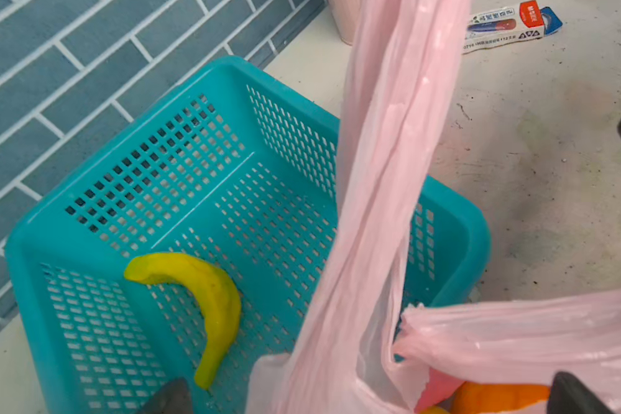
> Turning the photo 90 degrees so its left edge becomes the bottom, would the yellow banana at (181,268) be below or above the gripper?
Below
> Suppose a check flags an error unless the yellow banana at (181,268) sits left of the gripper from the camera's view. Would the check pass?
Yes
